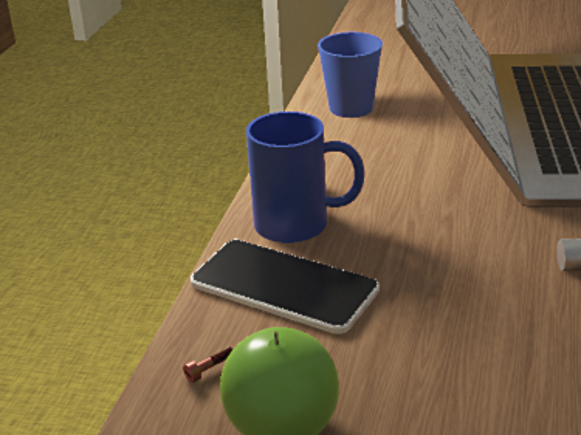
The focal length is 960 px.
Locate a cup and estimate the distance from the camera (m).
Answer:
(350,71), 1.068 m

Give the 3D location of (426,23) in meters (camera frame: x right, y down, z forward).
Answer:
(0.134, -0.190, 0.934)

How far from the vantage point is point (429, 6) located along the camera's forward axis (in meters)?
1.001

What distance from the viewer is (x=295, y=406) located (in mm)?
639

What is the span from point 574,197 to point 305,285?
0.285 metres

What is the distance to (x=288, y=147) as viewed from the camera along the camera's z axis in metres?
0.843

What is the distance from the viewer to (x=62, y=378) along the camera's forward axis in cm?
166.5

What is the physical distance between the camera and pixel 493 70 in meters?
1.172

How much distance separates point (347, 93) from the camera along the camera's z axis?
42.79 inches

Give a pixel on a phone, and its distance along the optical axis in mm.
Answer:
[287, 285], 828 mm

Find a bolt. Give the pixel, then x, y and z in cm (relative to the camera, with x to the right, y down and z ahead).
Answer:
[203, 366], at (-6.7, 11.4, 74.3)

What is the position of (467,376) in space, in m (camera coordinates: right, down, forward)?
(0.134, 0.120, 0.735)

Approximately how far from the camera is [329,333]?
0.785 metres

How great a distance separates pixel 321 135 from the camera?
2.826ft
